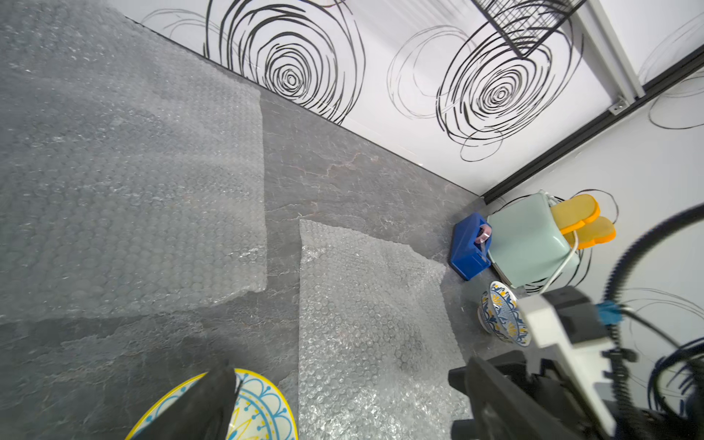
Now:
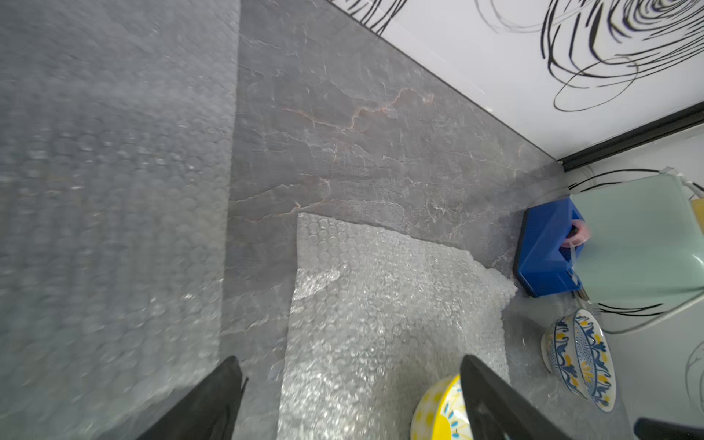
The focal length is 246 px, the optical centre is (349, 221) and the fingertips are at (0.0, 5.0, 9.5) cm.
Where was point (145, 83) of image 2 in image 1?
[221, 155]
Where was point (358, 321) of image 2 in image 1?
[340, 277]
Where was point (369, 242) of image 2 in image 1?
[342, 235]
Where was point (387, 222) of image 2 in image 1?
[354, 227]
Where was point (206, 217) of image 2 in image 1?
[254, 217]
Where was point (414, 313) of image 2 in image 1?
[375, 277]
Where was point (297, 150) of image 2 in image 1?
[297, 186]
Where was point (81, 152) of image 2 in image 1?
[197, 185]
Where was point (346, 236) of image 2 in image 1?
[328, 231]
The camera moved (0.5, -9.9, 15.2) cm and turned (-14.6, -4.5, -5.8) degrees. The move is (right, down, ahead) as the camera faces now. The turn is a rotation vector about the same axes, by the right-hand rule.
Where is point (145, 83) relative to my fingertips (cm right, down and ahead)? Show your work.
Match in image 1: (221, 155)
Lens distortion: small
With the camera's turn undone = (221, 155) rotated by (14.6, 4.5, 5.8) degrees = (243, 72)
Shift in x = 243 − 145 = 98 px
Pixels from centre = 243 − 349 = -106 px
Depth = (focal length × move right − pixels from centre × move ahead) / shift = (246 × 0.5 − (-106) × 15.2) / 98 = (123 − (-1611.2)) / 98 = 1734.2 / 98 = 17.7 cm
Right of the camera ≈ -14.7 cm
Down from the camera ≈ -9.3 cm
Offset = (right, down, depth) − fingertips = (-14.7, -9.3, 17.7) − (0.0, 5.0, 9.5) = (-14.7, -14.3, 8.2) cm
Between the fingers? no
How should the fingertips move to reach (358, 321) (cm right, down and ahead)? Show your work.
Match in image 1: (340, 277)
Lens distortion: small
With the camera's turn undone = (340, 277) rotated by (14.6, 4.5, 5.8) degrees = (357, 213)
Shift in y = 213 − 321 = -108 px
Pixels from centre = 213 − 221 = -8 px
Depth = (focal length × move down − pixels from centre × move ahead) / shift = (246 × (-9.9) − (-8) × 15.2) / (-108) = (-2435.4 − (-121.6)) / (-108) = -2313.8 / (-108) = 21.4 cm
Right of the camera ≈ 0.7 cm
Down from the camera ≈ 8.2 cm
Offset = (right, down, depth) − fingertips = (0.7, 8.2, 21.4) − (0.0, 5.0, 9.5) = (0.7, 3.2, 11.9) cm
Between the fingers? no
